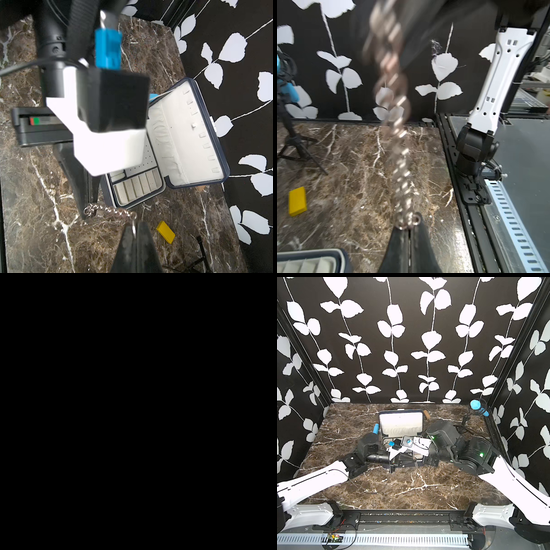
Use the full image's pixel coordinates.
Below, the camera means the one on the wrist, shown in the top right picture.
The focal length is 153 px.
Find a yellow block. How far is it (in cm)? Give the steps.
Position in the image: (297, 200)
Edges: (296, 189), (298, 214)
Size in pixels = sqrt((298 - 296)^2 + (214 - 189)^2) = 25 px
Real size: about 5.9 cm
Depth = focal length * real size / size in pixels = 153 * 5.9 / 25 = 36.1 cm
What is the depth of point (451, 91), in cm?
65.3
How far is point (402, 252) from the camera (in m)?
0.064
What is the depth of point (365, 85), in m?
0.636
